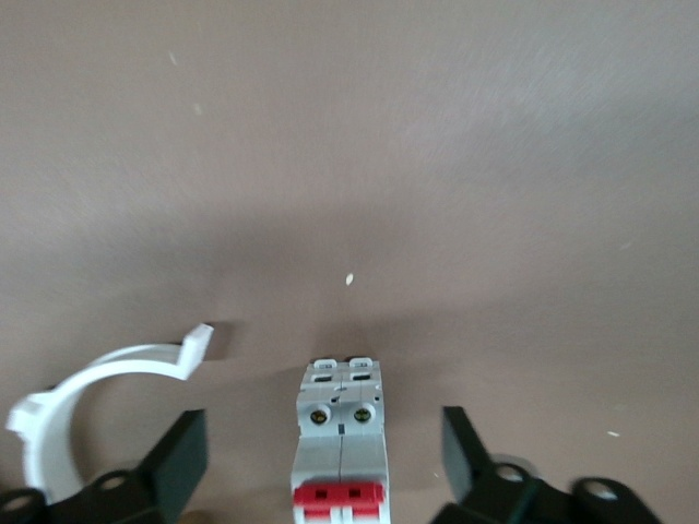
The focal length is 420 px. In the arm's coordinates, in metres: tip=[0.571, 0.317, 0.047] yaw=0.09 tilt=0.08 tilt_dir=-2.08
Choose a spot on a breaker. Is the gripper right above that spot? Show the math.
Breaker: pixel (340, 452)
Spot straight below the gripper: (325, 411)
Offset right in the image ≈ 0.006 m
Offset up in the image ≈ -0.012 m
Image right, in the arm's axes = (cos(yaw), sin(yaw)) = (cos(0.09), sin(0.09)) = (0.996, 0.090)
Image up, in the arm's axes = (-sin(yaw), cos(yaw)) = (-0.090, 0.996)
Move = offset right × image right + offset up × image up = 0.006 × (0.996, 0.090) + (-0.012) × (-0.090, 0.996) = (0.007, -0.011) m
New position = tip + move = (0.571, 0.317) + (0.007, -0.011) = (0.578, 0.306) m
Length of the move = √(0.007² + (-0.011)²) = 0.013 m
Lined up (within 0.02 m)? 0.013 < 0.02, so yes
